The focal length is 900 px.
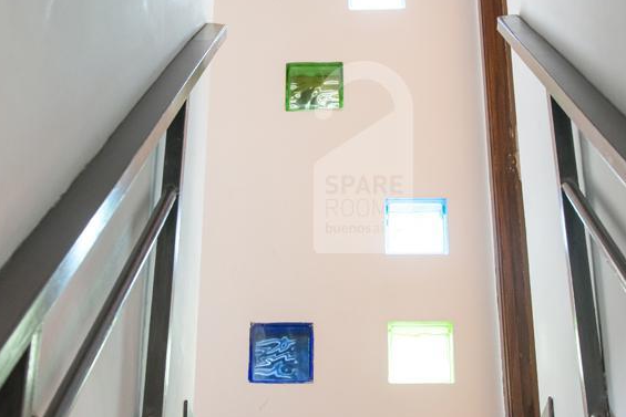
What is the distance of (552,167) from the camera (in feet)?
6.48

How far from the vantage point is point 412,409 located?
3245mm

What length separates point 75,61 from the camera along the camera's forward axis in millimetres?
1324

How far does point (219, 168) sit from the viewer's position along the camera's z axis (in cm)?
364

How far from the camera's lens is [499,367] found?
3278mm

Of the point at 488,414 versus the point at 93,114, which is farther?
the point at 488,414

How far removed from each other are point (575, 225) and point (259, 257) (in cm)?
186

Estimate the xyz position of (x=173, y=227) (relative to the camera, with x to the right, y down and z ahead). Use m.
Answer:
(-0.28, 0.04, 1.87)

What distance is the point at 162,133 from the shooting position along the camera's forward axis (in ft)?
5.26

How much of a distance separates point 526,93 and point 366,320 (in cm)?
139

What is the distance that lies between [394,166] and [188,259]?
1.65m

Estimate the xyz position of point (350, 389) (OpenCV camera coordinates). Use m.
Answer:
(0.14, 0.65, 3.29)

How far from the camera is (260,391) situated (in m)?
3.33

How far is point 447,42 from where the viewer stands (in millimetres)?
3758

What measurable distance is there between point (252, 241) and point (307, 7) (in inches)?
41.8

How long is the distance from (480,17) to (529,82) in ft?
5.26

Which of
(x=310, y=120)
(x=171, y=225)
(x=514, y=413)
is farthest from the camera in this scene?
(x=310, y=120)

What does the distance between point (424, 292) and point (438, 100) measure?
0.81 metres

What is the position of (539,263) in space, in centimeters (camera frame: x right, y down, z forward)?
(55, 13, 216)

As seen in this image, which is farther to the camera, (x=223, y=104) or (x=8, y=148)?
(x=223, y=104)

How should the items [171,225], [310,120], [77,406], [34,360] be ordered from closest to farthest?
[34,360]
[77,406]
[171,225]
[310,120]

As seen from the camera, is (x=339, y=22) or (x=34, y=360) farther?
(x=339, y=22)

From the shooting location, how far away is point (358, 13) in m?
3.82
